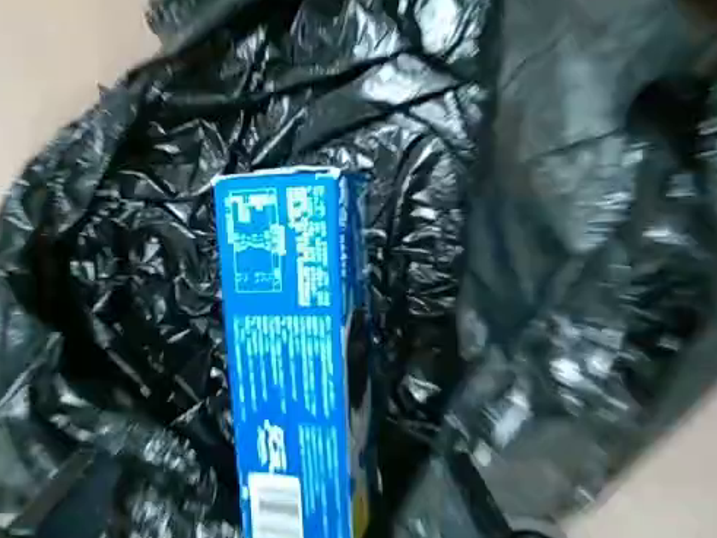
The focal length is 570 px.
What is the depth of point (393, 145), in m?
0.277
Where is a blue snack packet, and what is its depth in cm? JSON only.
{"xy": [289, 354], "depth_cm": 24.6}
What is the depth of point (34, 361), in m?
0.269
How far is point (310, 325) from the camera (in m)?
0.241
